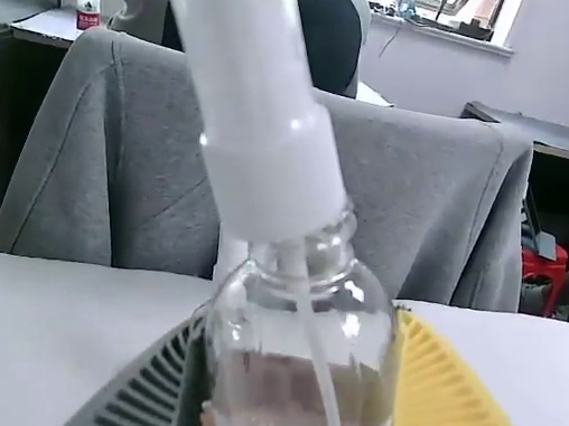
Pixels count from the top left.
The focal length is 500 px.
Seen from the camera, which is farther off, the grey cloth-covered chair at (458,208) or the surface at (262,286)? grey cloth-covered chair at (458,208)
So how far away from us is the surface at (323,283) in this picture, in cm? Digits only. 9
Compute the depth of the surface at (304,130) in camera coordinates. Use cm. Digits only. 9
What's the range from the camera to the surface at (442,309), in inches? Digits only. 21
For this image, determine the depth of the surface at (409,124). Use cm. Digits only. 47
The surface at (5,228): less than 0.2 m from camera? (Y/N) N.
